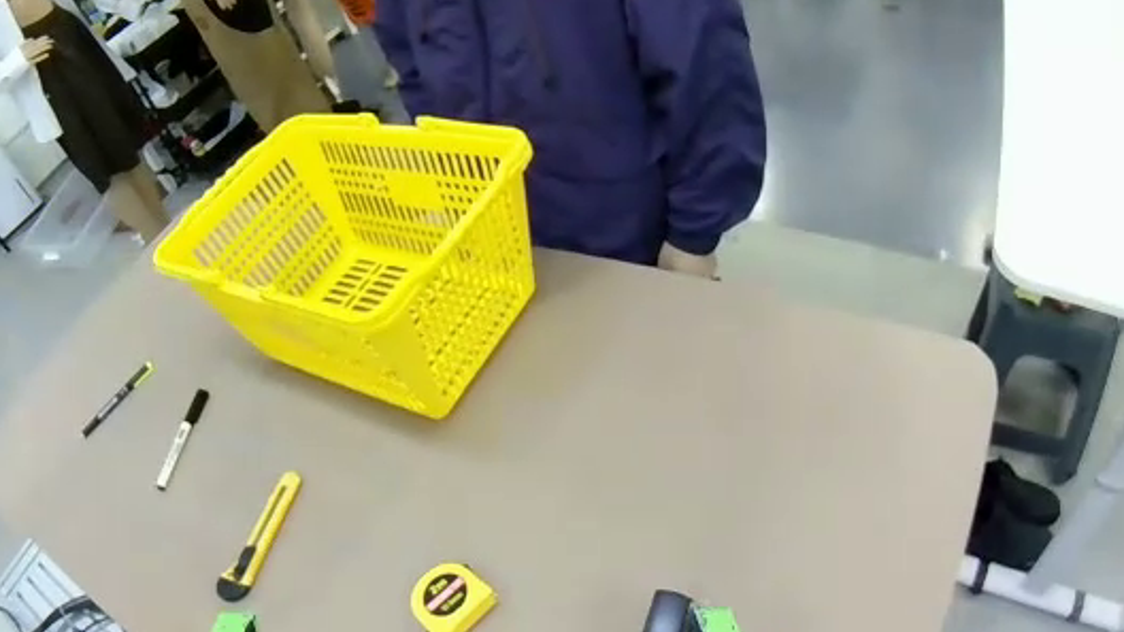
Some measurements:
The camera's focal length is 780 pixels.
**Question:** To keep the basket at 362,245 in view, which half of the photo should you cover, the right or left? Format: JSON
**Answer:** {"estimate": "right"}

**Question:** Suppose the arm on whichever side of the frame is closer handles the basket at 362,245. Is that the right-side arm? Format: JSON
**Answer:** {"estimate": "no"}

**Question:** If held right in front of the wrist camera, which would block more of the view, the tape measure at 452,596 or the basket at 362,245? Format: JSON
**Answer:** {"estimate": "the basket"}

